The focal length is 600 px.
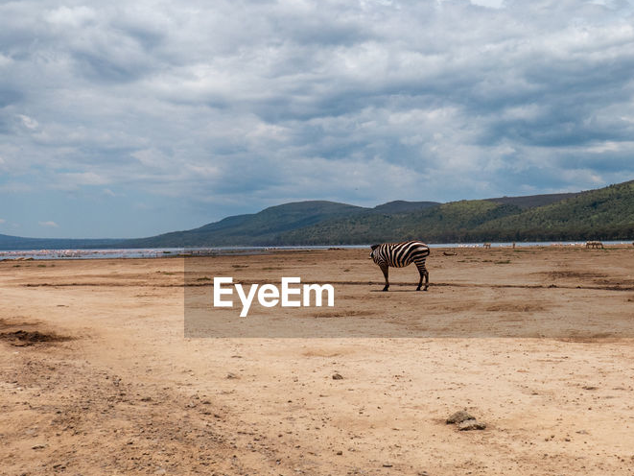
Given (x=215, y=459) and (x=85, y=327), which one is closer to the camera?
(x=215, y=459)

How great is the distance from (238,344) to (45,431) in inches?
251

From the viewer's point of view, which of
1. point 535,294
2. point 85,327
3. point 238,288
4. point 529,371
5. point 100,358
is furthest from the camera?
point 238,288

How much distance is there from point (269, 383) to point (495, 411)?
378 centimetres

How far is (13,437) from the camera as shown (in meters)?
7.22

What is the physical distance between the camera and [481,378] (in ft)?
31.9

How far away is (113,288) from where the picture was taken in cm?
3175

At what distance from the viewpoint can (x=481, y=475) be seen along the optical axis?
5.75 meters

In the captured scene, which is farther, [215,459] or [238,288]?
[238,288]

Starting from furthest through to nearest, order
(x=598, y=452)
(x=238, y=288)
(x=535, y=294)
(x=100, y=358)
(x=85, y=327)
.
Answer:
(x=238, y=288), (x=535, y=294), (x=85, y=327), (x=100, y=358), (x=598, y=452)

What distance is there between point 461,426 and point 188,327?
10.5m

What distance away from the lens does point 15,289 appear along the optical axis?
30.8m

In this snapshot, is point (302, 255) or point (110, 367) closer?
point (110, 367)

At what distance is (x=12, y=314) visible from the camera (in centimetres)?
1912

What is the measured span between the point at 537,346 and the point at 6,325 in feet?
44.4

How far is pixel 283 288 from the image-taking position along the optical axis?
29.7 metres

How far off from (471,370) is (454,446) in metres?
3.90

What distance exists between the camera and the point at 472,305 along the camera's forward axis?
20455mm

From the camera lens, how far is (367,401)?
336 inches

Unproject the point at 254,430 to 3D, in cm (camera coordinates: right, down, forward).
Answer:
(-77, 242, 742)

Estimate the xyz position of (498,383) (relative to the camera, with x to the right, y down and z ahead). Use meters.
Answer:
(2.94, 2.36, 9.34)

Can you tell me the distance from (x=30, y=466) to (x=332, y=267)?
42689mm

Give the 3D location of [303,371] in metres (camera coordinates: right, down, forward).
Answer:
(-0.22, 2.41, 10.58)
